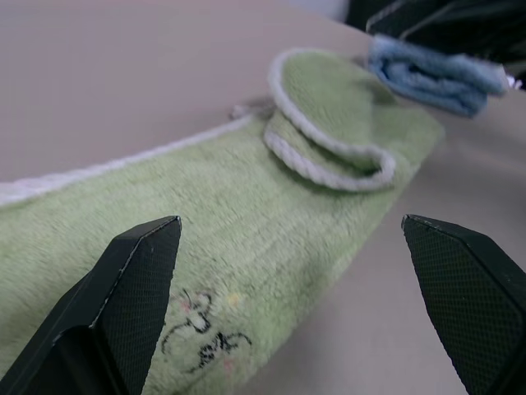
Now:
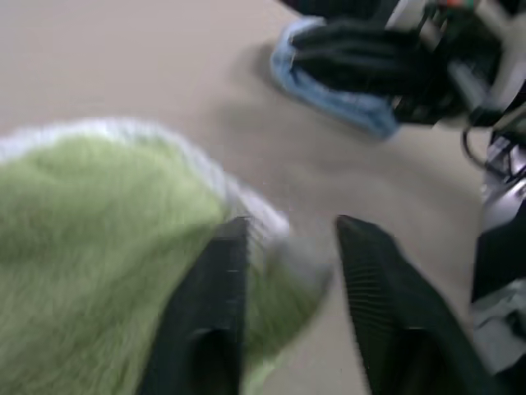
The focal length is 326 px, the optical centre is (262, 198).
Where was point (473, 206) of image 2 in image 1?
out of view
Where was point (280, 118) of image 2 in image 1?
hidden
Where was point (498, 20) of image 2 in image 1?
out of view
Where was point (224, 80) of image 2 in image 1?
hidden
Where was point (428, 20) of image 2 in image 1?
out of view
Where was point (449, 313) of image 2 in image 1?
on the gripper
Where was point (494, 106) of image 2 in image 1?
out of view
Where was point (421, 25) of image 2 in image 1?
out of view
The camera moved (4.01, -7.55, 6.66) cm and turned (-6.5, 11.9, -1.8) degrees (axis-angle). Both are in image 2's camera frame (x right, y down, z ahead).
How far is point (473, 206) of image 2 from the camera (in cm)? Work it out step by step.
Same point in image 1: out of view, so can't triangulate
Estimated depth ~ 29.1 cm
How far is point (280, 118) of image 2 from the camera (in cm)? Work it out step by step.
Same point in image 1: hidden, so can't triangulate
Estimated depth ~ 28.0 cm
